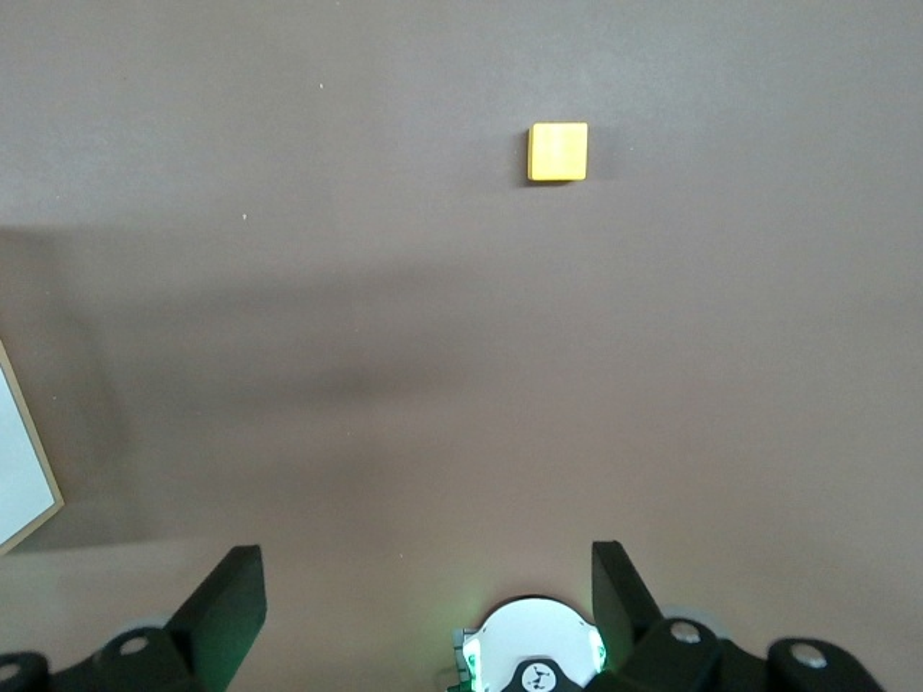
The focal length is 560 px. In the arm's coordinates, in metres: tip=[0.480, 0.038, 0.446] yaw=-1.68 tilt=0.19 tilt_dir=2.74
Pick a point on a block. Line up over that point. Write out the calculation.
Block: at (558, 152)
Spot straight below the gripper: (473, 282)
Offset right in the picture ~ 0.080 m
Offset up in the picture ~ 0.129 m
Picture right, in the arm's axes = (cos(yaw), sin(yaw)) = (cos(-1.68), sin(-1.68)) = (-0.109, -0.994)
Picture up, in the arm's axes = (-sin(yaw), cos(yaw)) = (0.994, -0.109)
Move = offset right * picture right + offset up * picture up = 0.080 * (-0.109, -0.994) + 0.129 * (0.994, -0.109) = (0.120, -0.094) m
New position = tip + move = (0.480, 0.038) + (0.120, -0.094) = (0.600, -0.056) m
Length of the move = sqrt(0.120**2 + (-0.094)**2) = 0.152 m
Already lined up (within 0.02 m)? 0.152 >= 0.02, so no
